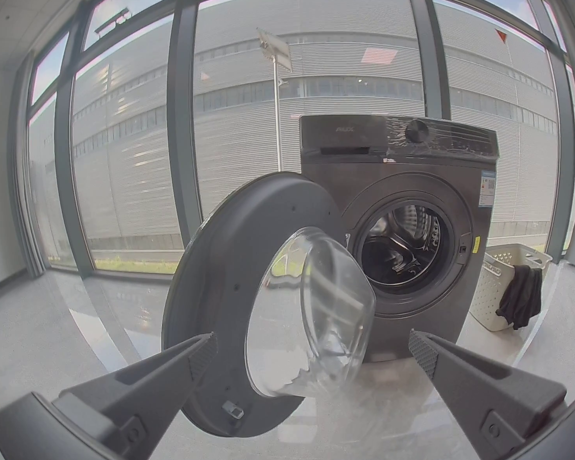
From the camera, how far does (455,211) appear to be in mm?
461

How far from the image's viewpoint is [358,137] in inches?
17.32

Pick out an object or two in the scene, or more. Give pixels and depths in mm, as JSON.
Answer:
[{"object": "open door", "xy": [247, 302], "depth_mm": 208}]

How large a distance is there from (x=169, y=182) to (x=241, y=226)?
4.118ft

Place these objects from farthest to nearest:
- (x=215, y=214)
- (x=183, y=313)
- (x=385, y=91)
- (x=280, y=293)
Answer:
(x=385, y=91)
(x=280, y=293)
(x=215, y=214)
(x=183, y=313)

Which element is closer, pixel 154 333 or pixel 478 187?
pixel 478 187

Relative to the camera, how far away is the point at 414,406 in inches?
17.05

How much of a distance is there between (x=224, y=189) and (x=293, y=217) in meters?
1.050

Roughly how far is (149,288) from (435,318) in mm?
1746

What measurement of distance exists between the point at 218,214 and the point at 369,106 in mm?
1136

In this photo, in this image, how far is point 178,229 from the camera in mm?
1299

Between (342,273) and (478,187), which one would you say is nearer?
(342,273)

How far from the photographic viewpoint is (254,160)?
1.146 m

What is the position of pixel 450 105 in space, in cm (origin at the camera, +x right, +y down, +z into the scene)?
(84.8, -67.7, 77.1)

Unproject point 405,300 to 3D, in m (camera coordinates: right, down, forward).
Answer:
(0.368, 0.225, 0.553)

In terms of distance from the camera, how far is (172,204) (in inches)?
48.85

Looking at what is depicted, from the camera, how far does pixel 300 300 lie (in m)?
0.262

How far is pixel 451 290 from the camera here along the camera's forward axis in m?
0.519
